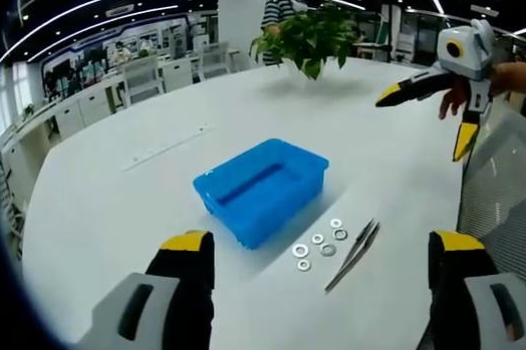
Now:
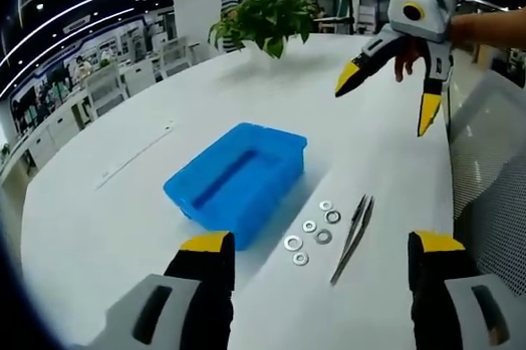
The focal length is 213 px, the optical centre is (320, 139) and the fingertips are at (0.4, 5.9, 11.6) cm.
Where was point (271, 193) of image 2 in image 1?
[289, 204]
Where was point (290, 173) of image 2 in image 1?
[309, 190]
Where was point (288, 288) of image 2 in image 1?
[288, 289]
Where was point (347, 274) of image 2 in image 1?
[342, 285]
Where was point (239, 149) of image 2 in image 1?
[267, 161]
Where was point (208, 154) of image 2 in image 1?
[238, 161]
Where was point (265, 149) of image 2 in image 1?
[290, 165]
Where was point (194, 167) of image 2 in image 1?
[224, 170]
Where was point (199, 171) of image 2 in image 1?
[228, 174]
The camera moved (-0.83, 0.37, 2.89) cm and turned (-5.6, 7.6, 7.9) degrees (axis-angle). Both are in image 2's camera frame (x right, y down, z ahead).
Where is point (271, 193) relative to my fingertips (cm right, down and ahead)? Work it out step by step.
Same point in image 1: (289, 204)
Lens distortion: small
Without the rotation = (289, 204) rotated by (5.6, -7.6, -7.9) degrees = (269, 189)
Parallax in y = 189 - 193 = -4 px, too small to triangulate
Depth ~ 23.1 cm
Right of the camera ~ -5.6 cm
Down from the camera ~ 6.0 cm
Offset = (right, down, depth) - fingertips = (-5.6, 6.0, 23.1) - (0.4, 5.9, 11.6) = (-6.0, 0.1, 11.5) cm
Between the fingers? no
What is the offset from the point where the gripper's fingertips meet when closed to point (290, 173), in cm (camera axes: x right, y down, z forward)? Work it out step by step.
Same point in image 1: (309, 190)
Lens distortion: small
Without the rotation = (309, 190) rotated by (5.6, -7.6, -7.9) degrees = (287, 172)
Parallax in x = 287 - 290 = -3 px, too small to triangulate
Depth ~ 26.4 cm
Right of the camera = (x - centre x) * depth / focal length = (290 - 320) * 26.4 / 213 = -3.7 cm
Down from the camera = (y - centre y) * depth / focal length = (173 - 139) * 26.4 / 213 = 4.2 cm
Offset = (right, down, depth) - fingertips = (-3.7, 4.2, 26.4) - (0.4, 5.9, 11.6) = (-4.1, -1.7, 14.8) cm
Between the fingers? no
